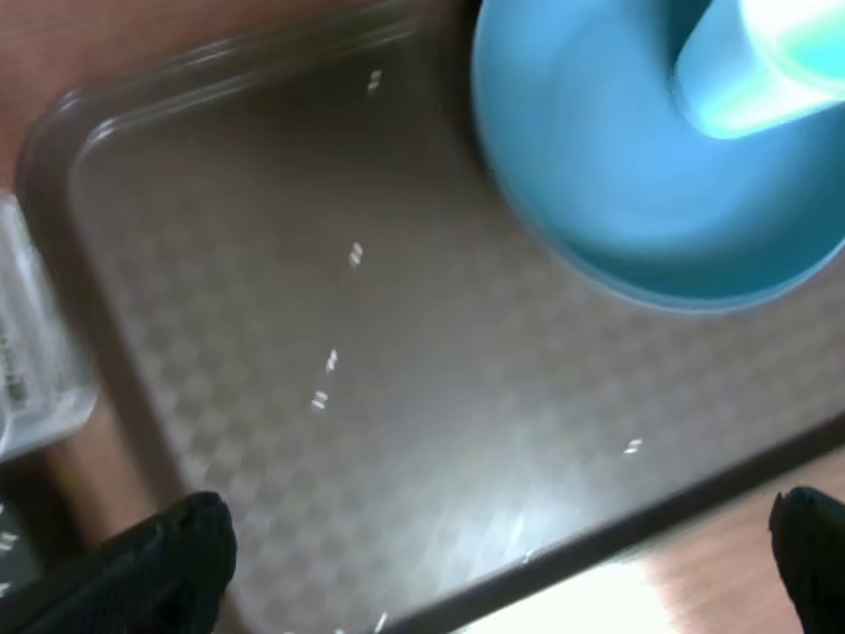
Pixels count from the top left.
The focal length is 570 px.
1. Q: how far are the fingertips from the blue plate at 699,221 in centimetres?
Distance from the fingertips to the blue plate at 699,221: 25.0 cm.
2. The gripper needs to line up with the brown tray at 453,423; what side-to-side move does that take in centimetres?
The left/right displacement of the brown tray at 453,423 relative to the tool tip is 2.3 cm left.
3. How far should I advance the hand so its fingertips are level with the brown tray at 453,423 in centimetres?
The gripper's remaining advance to be level with the brown tray at 453,423 is 16.3 cm.
